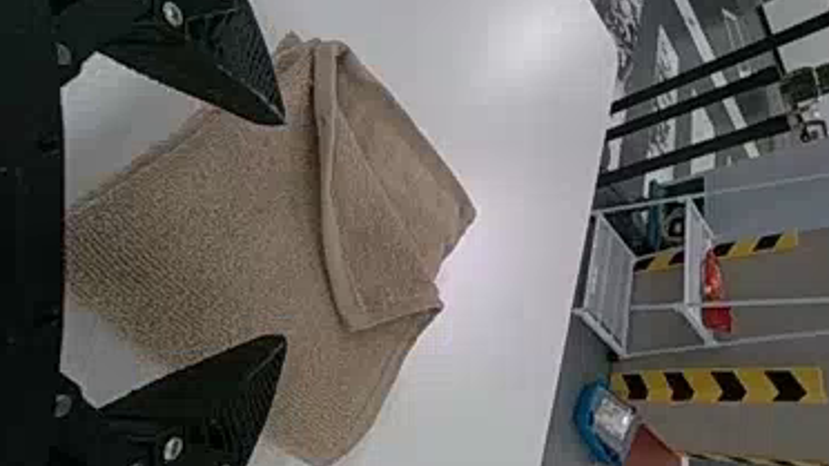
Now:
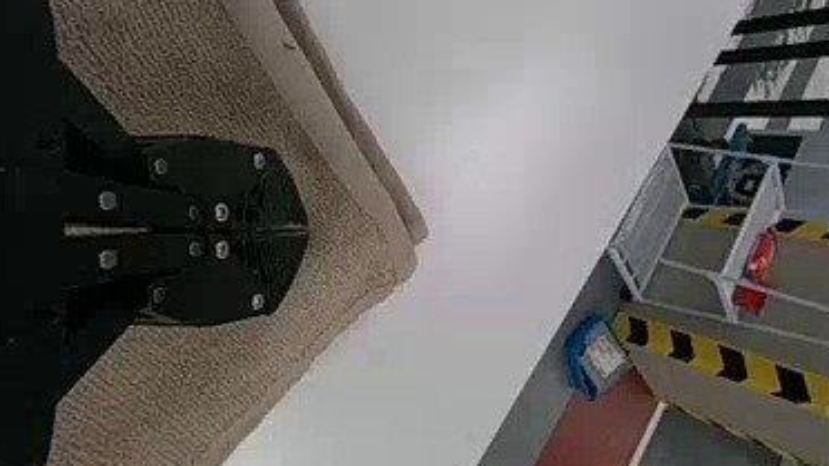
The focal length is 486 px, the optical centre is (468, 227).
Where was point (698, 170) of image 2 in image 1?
[634, 230]
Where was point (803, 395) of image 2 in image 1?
[799, 391]
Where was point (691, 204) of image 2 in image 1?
[638, 257]
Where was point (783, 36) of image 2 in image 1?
[655, 103]
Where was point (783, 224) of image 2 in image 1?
[718, 249]
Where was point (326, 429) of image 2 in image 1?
[444, 379]
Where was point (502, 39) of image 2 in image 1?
[478, 107]
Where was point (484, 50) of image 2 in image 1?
[470, 115]
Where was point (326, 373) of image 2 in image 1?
[435, 336]
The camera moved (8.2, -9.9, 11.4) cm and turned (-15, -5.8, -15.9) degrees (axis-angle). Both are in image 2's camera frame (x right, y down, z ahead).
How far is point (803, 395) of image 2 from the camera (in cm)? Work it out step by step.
Same point in image 1: (799, 391)
Lens distortion: small
Corrected for the turn = (799, 391) rotated by (15, 5.8, 15.9) degrees = (805, 355)
Parallax in y = 355 - 395 = -40 px
Pixels from centre = 355 - 227 = 128 px
Depth = (focal length * move down - pixels from centre * move ahead) / parallax = (486 * (-9.9) - 128 * 11.4) / (-40) = (-4811.4 - 1459.2) / (-40) = -6270.6 / (-40) = 156.8 cm
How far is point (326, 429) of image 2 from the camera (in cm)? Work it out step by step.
Same point in image 1: (444, 379)
Lens distortion: small
Corrected for the turn = (444, 379) rotated by (15, 5.8, 15.9) degrees = (471, 243)
Parallax in y = 243 - 429 = -186 px
Pixels from centre = 243 - 227 = 16 px
Depth = (focal length * move down - pixels from centre * move ahead) / parallax = (486 * (-9.9) - 16 * 11.4) / (-186) = (-4811.4 - 182.4) / (-186) = -4993.8 / (-186) = 26.8 cm
